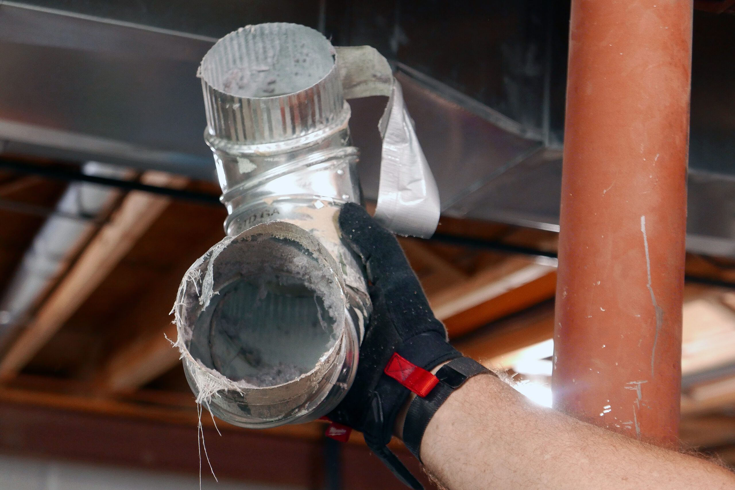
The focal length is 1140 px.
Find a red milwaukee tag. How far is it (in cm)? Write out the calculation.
Location: (411, 375)
Edges: (388, 362), (433, 389)
Apparent size = sqrt((433 - 388)^2 + (389 - 362)^2) = 52 px
Real size: about 3.1 cm
Distance = focal length * real size / apparent size = 1140 * 3.1 / 52 = 68.0 cm
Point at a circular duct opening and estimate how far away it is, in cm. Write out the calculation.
Location: (265, 330)
Edges: (190, 349), (331, 314)
Apparent size = sqrt((331 - 190)^2 + (349 - 314)^2) = 145 px
Real size: about 9.7 cm
Distance = focal length * real size / apparent size = 1140 * 9.7 / 145 = 76.3 cm
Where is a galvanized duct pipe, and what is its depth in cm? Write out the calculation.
Location: (274, 235)
Edges: (271, 423), (280, 23)
Apparent size = sqrt((280 - 271)^2 + (423 - 23)^2) = 400 px
Real size: about 26.8 cm
Distance = focal length * real size / apparent size = 1140 * 26.8 / 400 = 76.4 cm
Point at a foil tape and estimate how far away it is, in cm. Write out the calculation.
Location: (398, 146)
Edges: (360, 46), (423, 237)
Apparent size = sqrt((423 - 360)^2 + (237 - 46)^2) = 201 px
Real size: about 14.3 cm
Distance = focal length * real size / apparent size = 1140 * 14.3 / 201 = 81.1 cm
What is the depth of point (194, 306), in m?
0.71
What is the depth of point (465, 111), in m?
0.98
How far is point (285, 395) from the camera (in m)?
0.68
